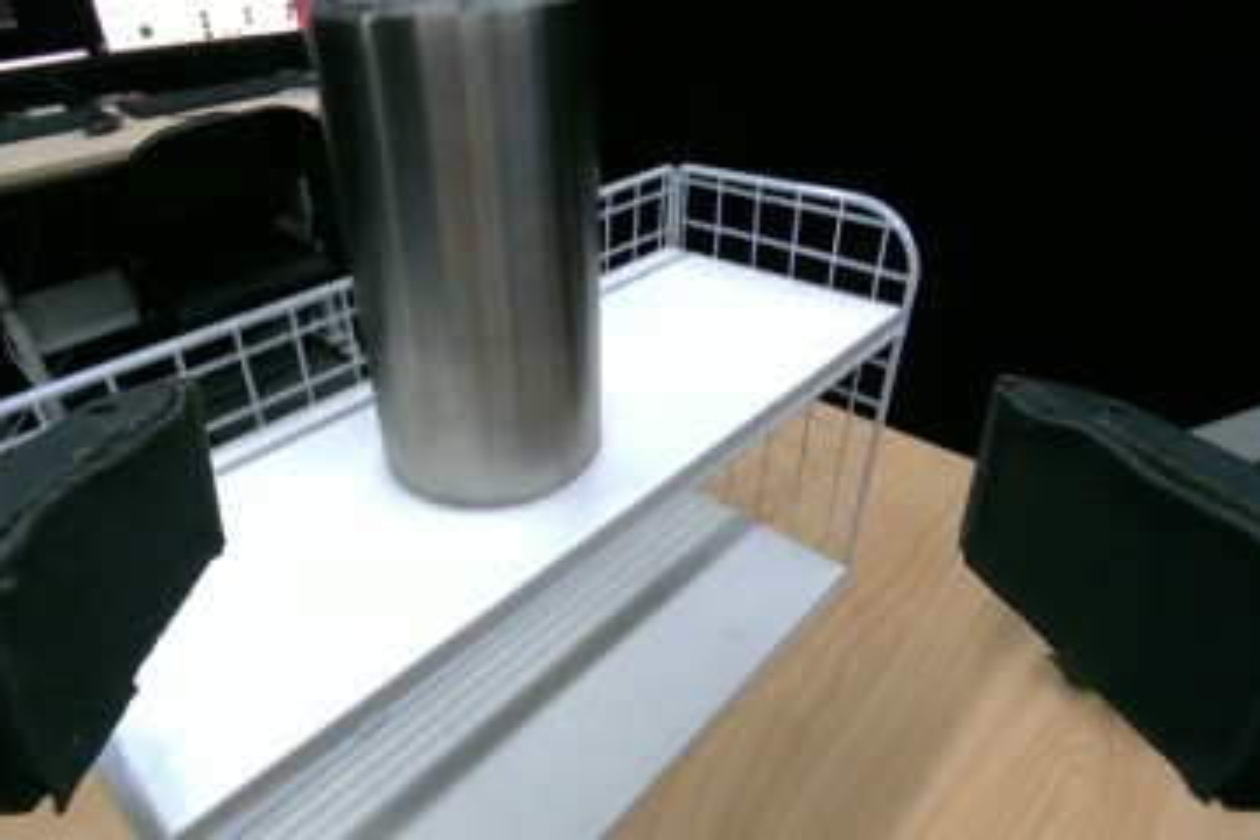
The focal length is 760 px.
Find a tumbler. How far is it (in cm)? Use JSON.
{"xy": [477, 264], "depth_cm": 22.8}
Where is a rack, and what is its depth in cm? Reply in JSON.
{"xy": [722, 351], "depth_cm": 35.6}
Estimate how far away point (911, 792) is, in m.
0.378
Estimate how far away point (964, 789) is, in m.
0.378
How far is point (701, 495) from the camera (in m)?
0.556
